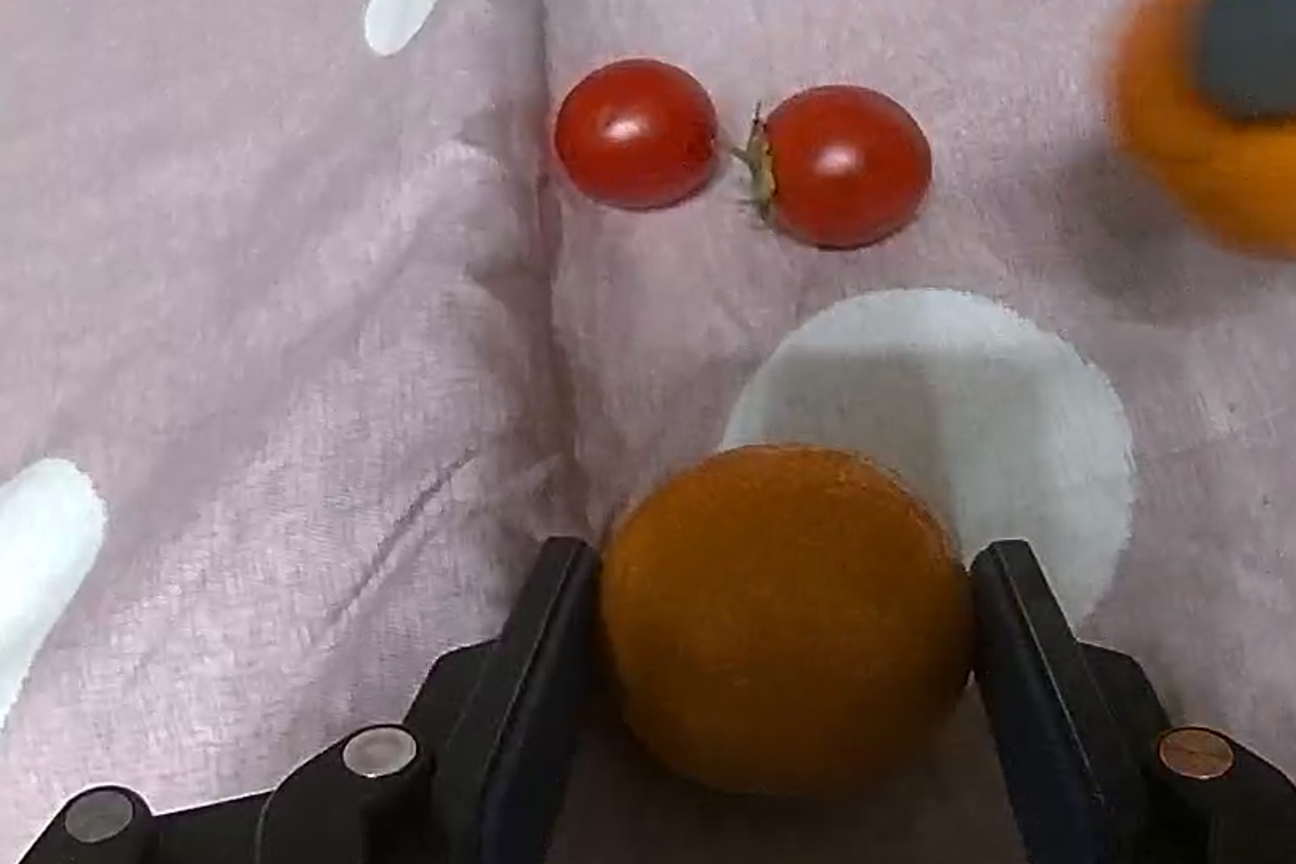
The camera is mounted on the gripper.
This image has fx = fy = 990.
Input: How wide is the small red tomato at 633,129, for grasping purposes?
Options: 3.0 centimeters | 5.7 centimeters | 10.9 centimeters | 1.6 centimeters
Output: 3.0 centimeters
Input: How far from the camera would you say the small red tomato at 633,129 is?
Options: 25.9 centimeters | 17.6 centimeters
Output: 17.6 centimeters
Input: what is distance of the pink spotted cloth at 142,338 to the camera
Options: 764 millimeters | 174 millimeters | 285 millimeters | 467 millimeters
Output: 174 millimeters
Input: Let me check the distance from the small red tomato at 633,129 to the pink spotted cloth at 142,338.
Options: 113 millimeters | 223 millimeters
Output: 113 millimeters
